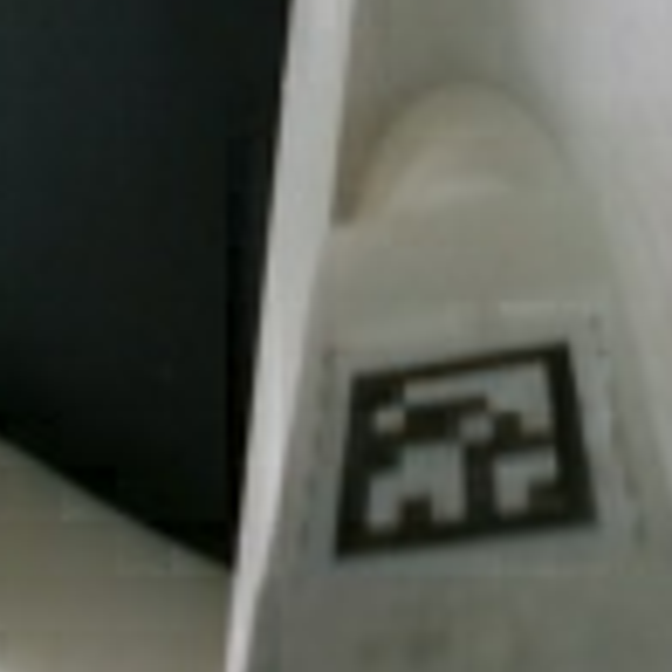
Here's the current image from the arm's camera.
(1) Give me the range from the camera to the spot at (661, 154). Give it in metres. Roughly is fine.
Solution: The depth is 0.14 m.
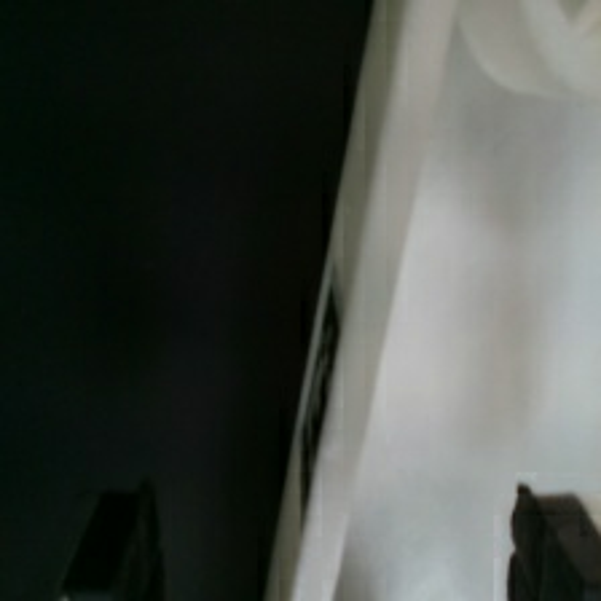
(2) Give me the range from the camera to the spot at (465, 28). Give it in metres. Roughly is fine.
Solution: The depth is 0.08 m.
